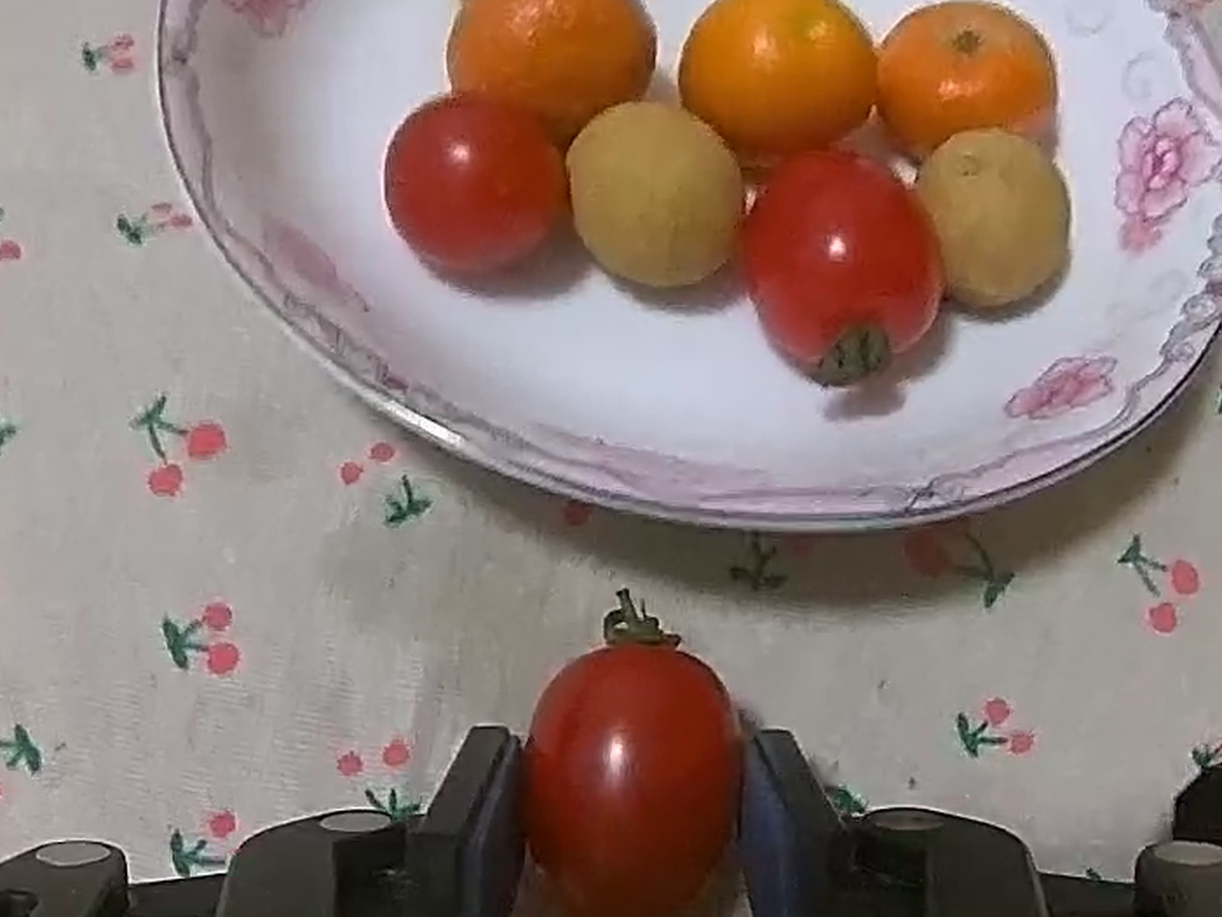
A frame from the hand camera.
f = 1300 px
What width must the gripper clear to close on the red tomato near 841,258?
Answer:
~29 mm
